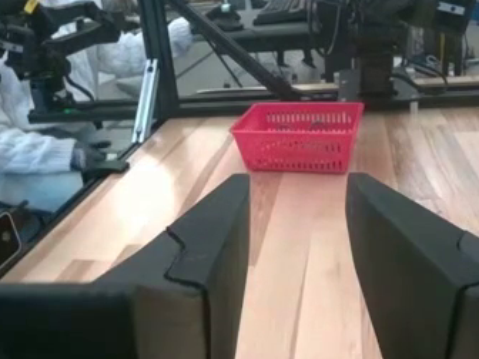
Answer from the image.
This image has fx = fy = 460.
The red basket at pixel (292, 136) has a width of 142 millimeters.
